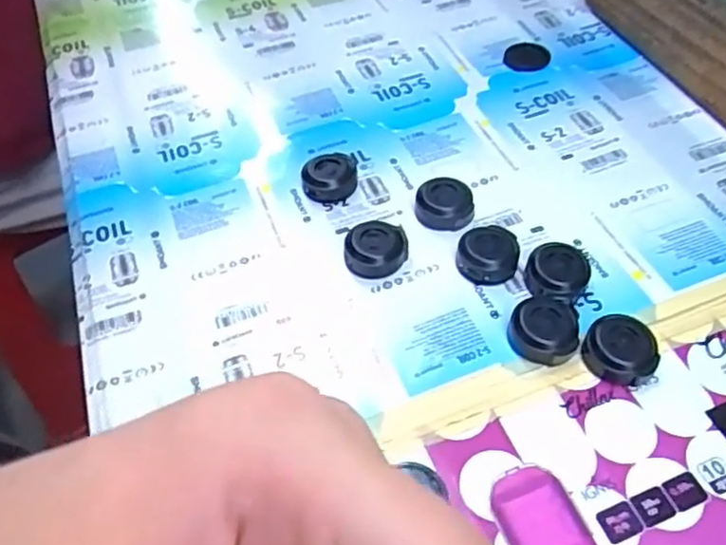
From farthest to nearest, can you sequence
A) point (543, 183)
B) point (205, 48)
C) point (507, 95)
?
point (205, 48), point (507, 95), point (543, 183)

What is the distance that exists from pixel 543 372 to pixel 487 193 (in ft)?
0.37

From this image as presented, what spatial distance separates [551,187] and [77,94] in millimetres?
312

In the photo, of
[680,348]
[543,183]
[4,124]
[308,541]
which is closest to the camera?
[308,541]

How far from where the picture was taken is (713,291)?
0.991ft

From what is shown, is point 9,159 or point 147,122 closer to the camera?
point 147,122

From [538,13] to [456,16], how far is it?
0.06 meters

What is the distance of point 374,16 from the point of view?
0.48 m

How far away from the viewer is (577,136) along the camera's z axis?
0.38m

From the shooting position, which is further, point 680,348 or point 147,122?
point 147,122

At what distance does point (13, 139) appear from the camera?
0.67m

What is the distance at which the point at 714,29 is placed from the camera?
1.182 feet

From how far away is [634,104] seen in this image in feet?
1.29

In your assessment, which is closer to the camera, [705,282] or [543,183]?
[705,282]

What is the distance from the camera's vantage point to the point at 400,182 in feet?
1.20

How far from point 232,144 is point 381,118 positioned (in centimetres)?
9.1

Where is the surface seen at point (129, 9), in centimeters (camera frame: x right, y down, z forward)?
(-17.7, -20.0, 51.4)

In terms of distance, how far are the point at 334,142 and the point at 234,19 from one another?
0.17m

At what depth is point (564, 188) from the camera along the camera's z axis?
1.154 feet

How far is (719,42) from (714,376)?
19.9 cm

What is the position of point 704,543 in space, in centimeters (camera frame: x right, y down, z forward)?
(12.3, 9.7, 23.2)

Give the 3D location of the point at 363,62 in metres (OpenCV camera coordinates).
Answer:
(0.001, -0.140, 0.442)

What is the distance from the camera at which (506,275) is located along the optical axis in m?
0.31
